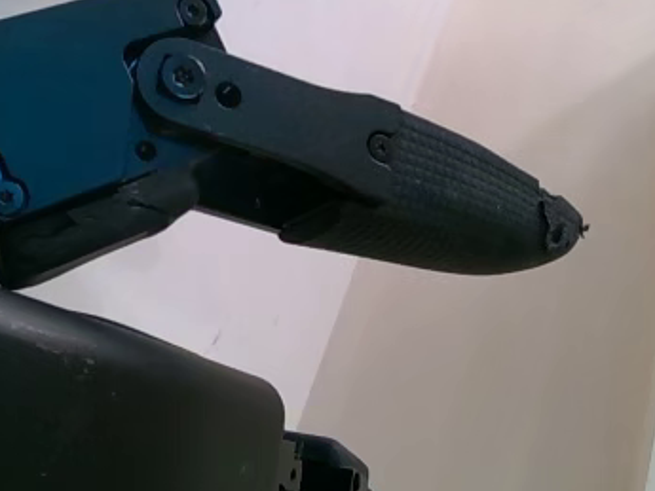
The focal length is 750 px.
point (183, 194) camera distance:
0.084 metres.
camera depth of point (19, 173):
0.075 metres.
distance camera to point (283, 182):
0.092 metres.
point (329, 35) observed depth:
0.533 metres.
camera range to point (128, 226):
0.081 metres.
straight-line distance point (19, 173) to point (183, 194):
0.018 metres.
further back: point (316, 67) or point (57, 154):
Point (316, 67).
